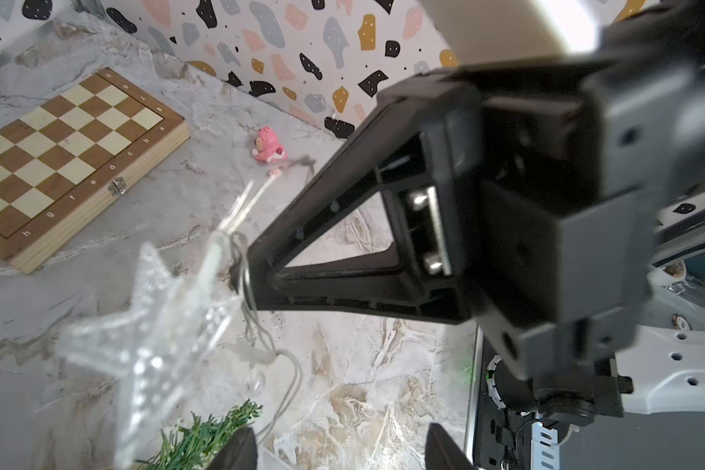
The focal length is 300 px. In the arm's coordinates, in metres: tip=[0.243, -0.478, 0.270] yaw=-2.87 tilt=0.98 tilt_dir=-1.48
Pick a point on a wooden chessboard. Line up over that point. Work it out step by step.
Wooden chessboard: at (50, 159)
Spot straight below the gripper: (280, 441)
Error right in the picture ≈ -0.278 m
Error up in the picture ≈ 0.258 m
Picture right, in the arm's axes = (cos(yaw), sin(yaw)) = (cos(-2.87), sin(-2.87)) = (-0.963, -0.268)
Picture up, in the arm's axes = (-sin(yaw), cos(yaw)) = (0.268, -0.963)
Move = error right * picture right + error up * picture up = -0.278 * (-0.963, -0.268) + 0.258 * (0.268, -0.963) = (0.337, -0.174) m
Target = tip + move = (0.243, -0.478) + (0.337, -0.174) = (0.580, -0.652) m
Distance to move = sqrt(0.337^2 + (-0.174)^2) = 0.379 m
Lined up before moving (within 0.02 m)? 0.379 >= 0.02, so no
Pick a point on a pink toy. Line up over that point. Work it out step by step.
Pink toy: at (268, 148)
Spot straight below the gripper: (280, 441)
Error right in the picture ≈ -0.053 m
Error up in the picture ≈ 0.340 m
Picture right, in the arm's axes = (cos(yaw), sin(yaw)) = (cos(-2.87), sin(-2.87)) = (-0.963, -0.268)
Picture up, in the arm's axes = (-sin(yaw), cos(yaw)) = (0.268, -0.963)
Move = error right * picture right + error up * picture up = -0.053 * (-0.963, -0.268) + 0.340 * (0.268, -0.963) = (0.142, -0.313) m
Target = tip + move = (0.243, -0.478) + (0.142, -0.313) = (0.385, -0.791) m
Distance to move = sqrt(0.142^2 + (-0.313)^2) = 0.344 m
Lined up before moving (within 0.02 m)? 0.344 >= 0.02, so no
